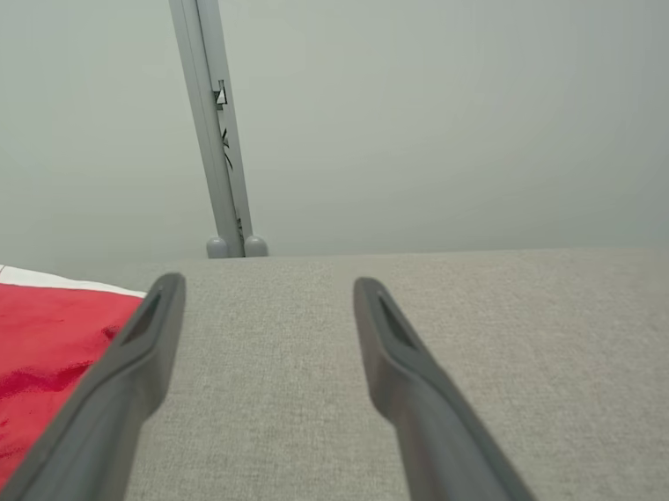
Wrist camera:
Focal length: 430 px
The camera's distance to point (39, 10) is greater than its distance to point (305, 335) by two hundred fifty-five millimetres.
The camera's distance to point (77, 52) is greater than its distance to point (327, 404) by three hundred forty-one millimetres.
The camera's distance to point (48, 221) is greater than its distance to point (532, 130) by one hundred millimetres.
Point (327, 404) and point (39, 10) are six hundred eighty-seven millimetres apart.
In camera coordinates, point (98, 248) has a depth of seven hundred sixty-three millimetres.
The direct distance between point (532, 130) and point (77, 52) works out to six hundred sixty-seven millimetres.
